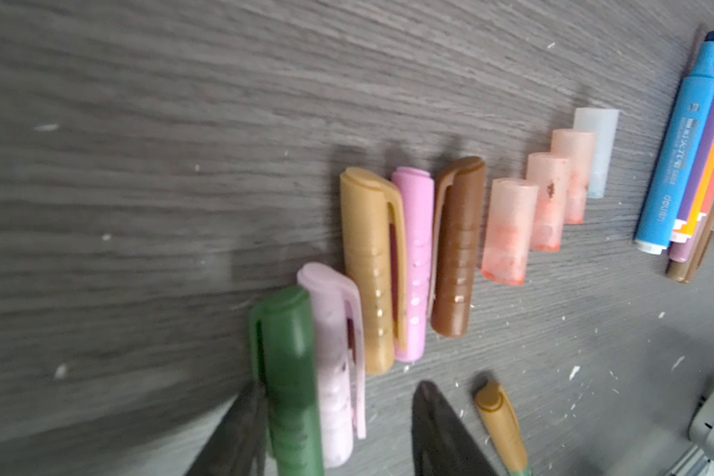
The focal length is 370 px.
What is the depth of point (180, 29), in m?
0.076
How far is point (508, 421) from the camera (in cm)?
16.6
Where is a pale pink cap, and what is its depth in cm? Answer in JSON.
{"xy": [333, 365], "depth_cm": 10.0}
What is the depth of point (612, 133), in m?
0.156
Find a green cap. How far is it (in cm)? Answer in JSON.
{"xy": [289, 394], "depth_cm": 9.3}
